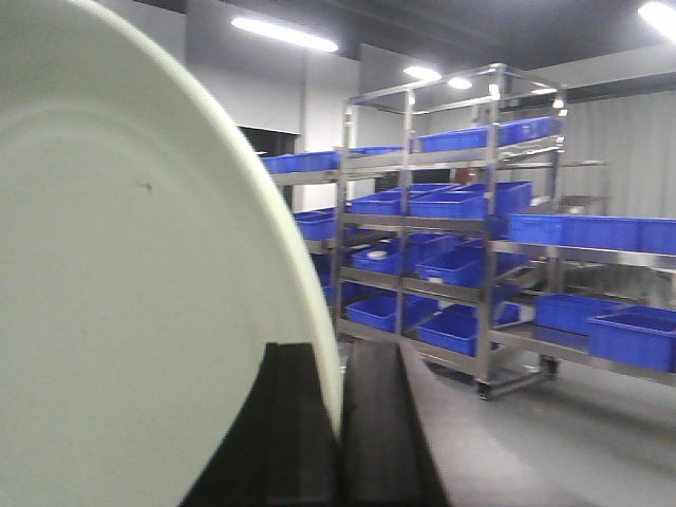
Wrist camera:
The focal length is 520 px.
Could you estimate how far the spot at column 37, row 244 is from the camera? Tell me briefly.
About 18.9 cm.

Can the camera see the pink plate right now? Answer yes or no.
no

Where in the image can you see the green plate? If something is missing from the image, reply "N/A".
column 127, row 285

